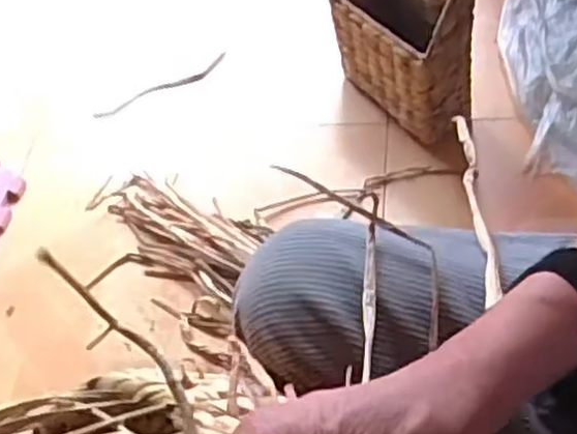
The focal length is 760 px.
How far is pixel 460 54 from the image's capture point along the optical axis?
39.40 inches

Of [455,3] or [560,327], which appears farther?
[455,3]

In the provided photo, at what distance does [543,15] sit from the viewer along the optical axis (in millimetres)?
1214

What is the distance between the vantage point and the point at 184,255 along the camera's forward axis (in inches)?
43.85

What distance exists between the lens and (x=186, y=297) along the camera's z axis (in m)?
1.083

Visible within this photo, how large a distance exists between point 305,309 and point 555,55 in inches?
32.58

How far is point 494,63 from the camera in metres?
1.179

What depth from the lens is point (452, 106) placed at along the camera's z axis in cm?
112.2

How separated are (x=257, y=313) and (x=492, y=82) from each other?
0.787m

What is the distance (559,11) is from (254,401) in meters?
0.958

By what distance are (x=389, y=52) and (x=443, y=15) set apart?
0.389 feet

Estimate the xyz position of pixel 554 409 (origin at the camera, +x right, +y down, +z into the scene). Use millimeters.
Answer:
(143, 103, 387)

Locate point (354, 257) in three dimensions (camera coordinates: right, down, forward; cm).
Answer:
(4.6, 2.8, 50.8)

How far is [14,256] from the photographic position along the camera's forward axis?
1212mm

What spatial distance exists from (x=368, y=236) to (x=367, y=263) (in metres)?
0.020

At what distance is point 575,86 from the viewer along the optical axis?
3.648ft

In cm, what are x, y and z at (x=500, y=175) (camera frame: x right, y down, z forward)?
(32.9, -6.3, 113.4)

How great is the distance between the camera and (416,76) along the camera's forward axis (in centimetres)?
105.7

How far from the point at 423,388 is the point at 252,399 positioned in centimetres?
18.9
